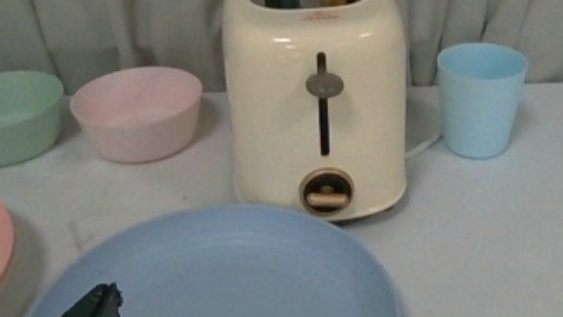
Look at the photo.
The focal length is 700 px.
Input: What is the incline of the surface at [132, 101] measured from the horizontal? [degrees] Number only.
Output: 55
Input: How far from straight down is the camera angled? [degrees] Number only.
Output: 57
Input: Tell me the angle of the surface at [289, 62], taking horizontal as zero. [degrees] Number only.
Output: 79
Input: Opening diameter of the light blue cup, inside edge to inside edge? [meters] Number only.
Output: 0.069
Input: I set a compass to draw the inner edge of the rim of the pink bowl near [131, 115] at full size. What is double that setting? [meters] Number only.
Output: 0.109
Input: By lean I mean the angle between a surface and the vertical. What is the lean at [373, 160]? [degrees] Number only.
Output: 5
